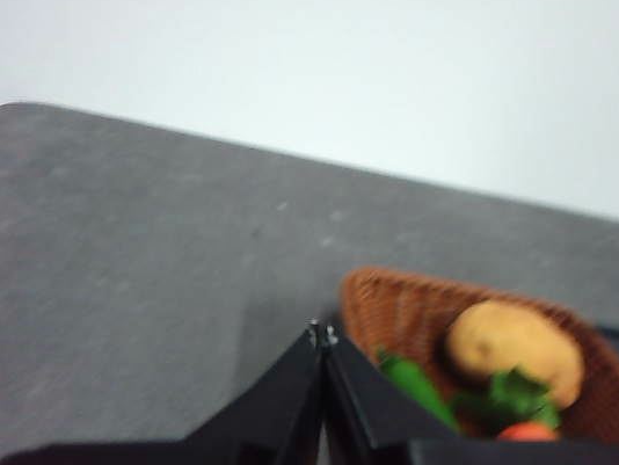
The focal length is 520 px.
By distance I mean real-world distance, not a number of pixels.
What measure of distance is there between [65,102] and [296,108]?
0.312m

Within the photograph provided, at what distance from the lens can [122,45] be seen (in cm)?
69.4

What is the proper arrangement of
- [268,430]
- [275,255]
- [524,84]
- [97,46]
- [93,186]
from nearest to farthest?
1. [268,430]
2. [275,255]
3. [93,186]
4. [97,46]
5. [524,84]

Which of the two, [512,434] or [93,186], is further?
[93,186]

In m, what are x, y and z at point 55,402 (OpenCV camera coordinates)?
(-0.143, 0.096, 0.300)

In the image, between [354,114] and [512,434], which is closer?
[512,434]

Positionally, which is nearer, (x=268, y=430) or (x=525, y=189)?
(x=268, y=430)

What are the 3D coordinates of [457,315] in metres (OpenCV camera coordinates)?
(0.113, 0.064, 0.398)

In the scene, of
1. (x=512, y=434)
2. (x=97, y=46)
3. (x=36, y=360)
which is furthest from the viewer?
(x=97, y=46)

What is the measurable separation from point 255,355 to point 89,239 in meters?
0.190

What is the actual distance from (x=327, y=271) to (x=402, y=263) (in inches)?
3.83

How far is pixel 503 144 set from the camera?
0.797m

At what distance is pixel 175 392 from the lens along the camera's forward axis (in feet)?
1.072

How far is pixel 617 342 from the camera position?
504 millimetres

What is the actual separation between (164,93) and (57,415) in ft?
1.729

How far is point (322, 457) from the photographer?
1.006 ft

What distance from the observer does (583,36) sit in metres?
0.723

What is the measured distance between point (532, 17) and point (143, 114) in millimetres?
547

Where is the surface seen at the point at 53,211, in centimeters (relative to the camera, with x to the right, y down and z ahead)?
(-23.1, -1.9, 48.6)

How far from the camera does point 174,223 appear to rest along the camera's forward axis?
518mm

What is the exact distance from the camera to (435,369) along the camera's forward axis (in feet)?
1.283

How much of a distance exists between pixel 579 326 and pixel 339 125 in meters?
0.465

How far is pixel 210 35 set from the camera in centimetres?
69.4
